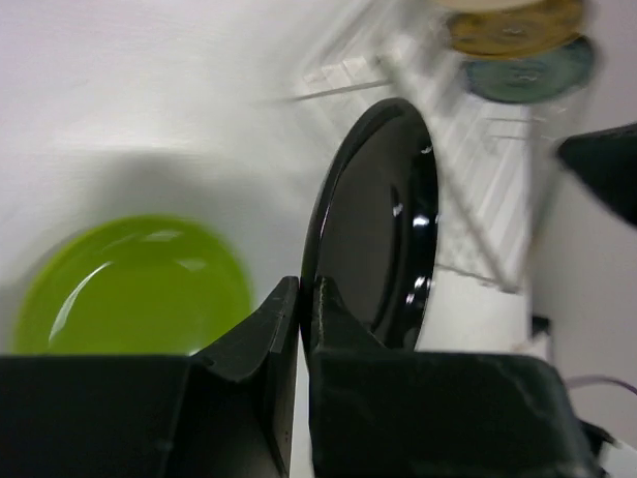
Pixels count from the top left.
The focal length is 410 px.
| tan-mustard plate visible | yes |
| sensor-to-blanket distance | no blanket in this image |
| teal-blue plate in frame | yes |
